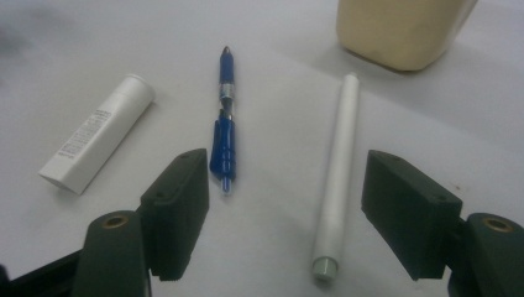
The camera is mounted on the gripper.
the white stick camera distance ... 16 centimeters.
